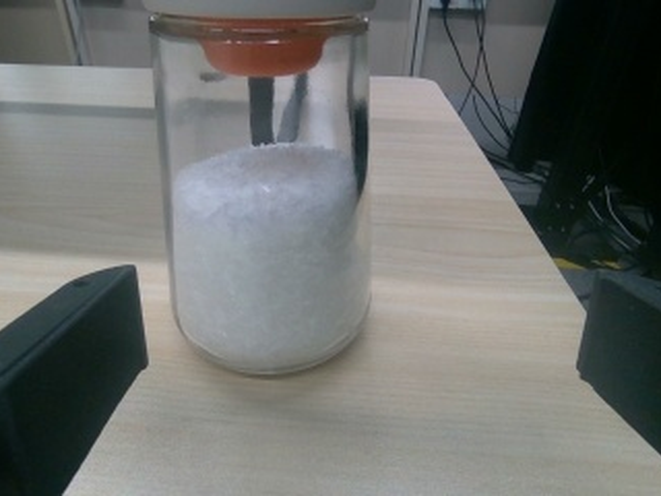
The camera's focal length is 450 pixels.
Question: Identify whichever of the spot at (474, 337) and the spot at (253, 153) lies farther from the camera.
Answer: In terms of distance to the camera, between the spot at (474, 337) and the spot at (253, 153) the larger belongs to the spot at (474, 337).

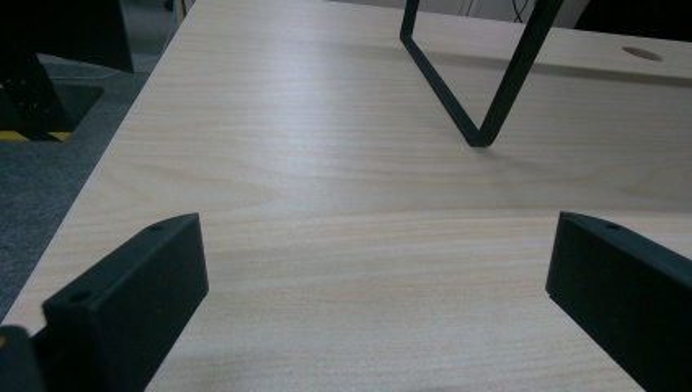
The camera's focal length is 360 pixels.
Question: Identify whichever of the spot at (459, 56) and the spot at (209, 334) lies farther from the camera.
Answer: In terms of distance to the camera, between the spot at (459, 56) and the spot at (209, 334) the larger belongs to the spot at (459, 56).

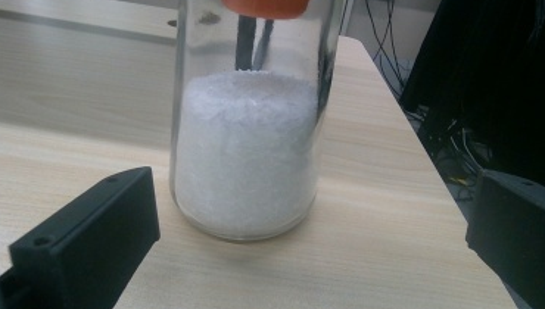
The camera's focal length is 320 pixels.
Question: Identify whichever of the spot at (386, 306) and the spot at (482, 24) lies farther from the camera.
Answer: In terms of distance to the camera, between the spot at (386, 306) and the spot at (482, 24) the larger belongs to the spot at (482, 24).

